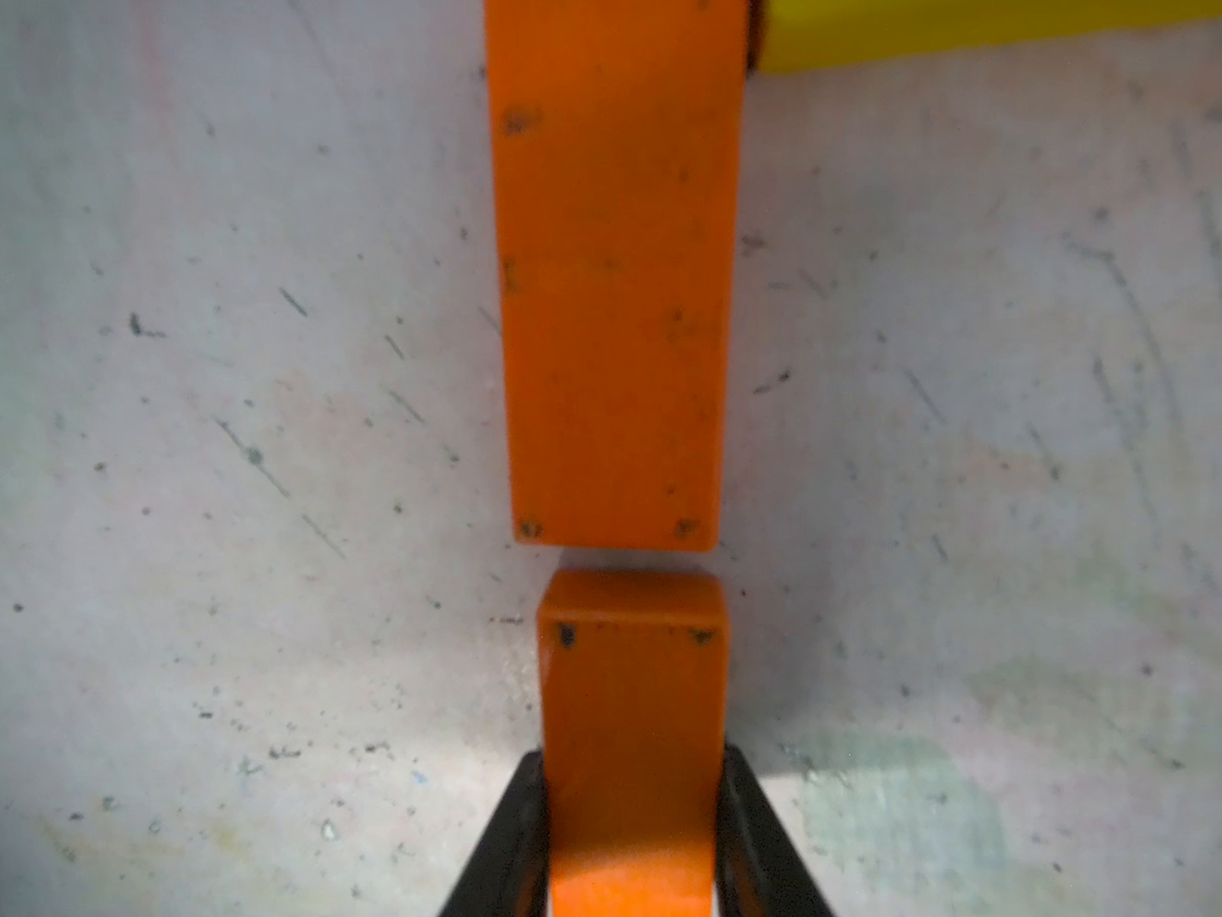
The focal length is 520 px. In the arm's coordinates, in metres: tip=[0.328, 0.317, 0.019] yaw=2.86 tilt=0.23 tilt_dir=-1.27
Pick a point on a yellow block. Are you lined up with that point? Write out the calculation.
Yellow block: pixel (990, 32)
Spot straight below the gripper: (622, 769)
Offset right in the picture ≈ 0.043 m
Offset up in the picture ≈ 0.106 m
Picture right, in the arm's axes = (cos(yaw), sin(yaw)) = (cos(2.86), sin(2.86)) = (-0.961, 0.278)
Picture up, in the arm's axes = (-sin(yaw), cos(yaw)) = (-0.278, -0.961)
Move = offset right × picture right + offset up × picture up = 0.043 × (-0.961, 0.278) + 0.106 × (-0.278, -0.961) = (-0.071, -0.090) m
Goal = tip + move = (0.328, 0.317) + (-0.071, -0.090) = (0.257, 0.227) m
Length of the move = √((-0.071)² + (-0.090)²) = 0.115 m
Lined up (within 0.02 m)? 0.115 ≥ 0.02, so no
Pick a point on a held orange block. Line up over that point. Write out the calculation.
Held orange block: pixel (633, 698)
Spot straight below the gripper: (622, 769)
Offset right in the picture ≈ 0.003 m
Offset up in the picture ≈ 0.023 m
Picture right, in the arm's axes = (cos(yaw), sin(yaw)) = (cos(2.86), sin(2.86)) = (-0.961, 0.278)
Picture up, in the arm's axes = (-sin(yaw), cos(yaw)) = (-0.278, -0.961)
Move = offset right × picture right + offset up × picture up = 0.003 × (-0.961, 0.278) + 0.023 × (-0.278, -0.961) = (-0.009, -0.021) m
Goal = tip + move = (0.328, 0.317) + (-0.009, -0.021) = (0.319, 0.296) m
Length of the move = √((-0.009)² + (-0.021)²) = 0.023 m
Already lined up (within 0.02 m)? 0.023 ≥ 0.02, so no
